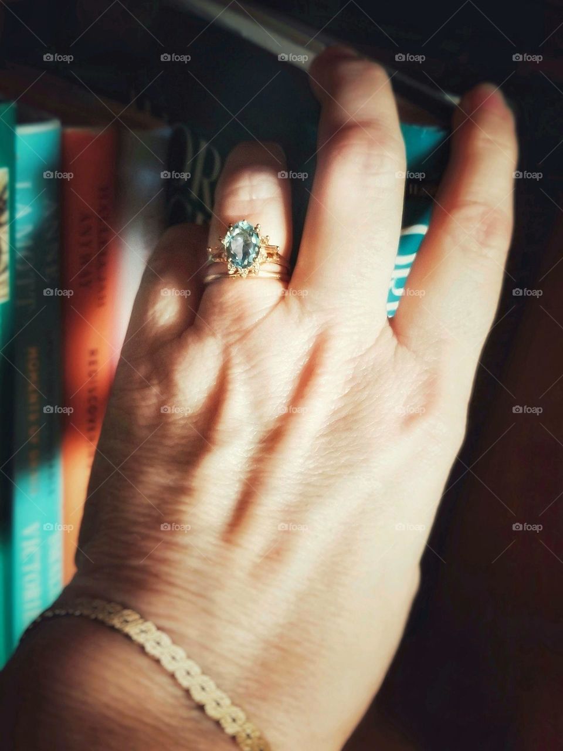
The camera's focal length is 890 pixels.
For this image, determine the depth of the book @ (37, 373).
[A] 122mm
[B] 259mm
B
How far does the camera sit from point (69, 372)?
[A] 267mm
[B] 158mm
A
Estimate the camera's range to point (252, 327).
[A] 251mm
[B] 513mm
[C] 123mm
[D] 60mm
A
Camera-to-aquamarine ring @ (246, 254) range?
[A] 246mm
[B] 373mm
A
